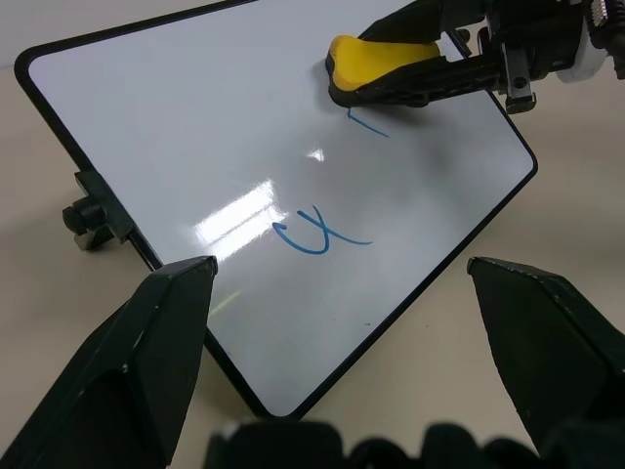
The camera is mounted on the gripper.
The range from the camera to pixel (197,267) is 9.2 cm.
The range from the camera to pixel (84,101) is 16.8 cm.
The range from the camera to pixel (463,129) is 27.6 cm.
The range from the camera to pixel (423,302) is 21.9 cm.
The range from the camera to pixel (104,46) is 18.0 cm.
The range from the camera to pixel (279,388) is 17.0 cm.
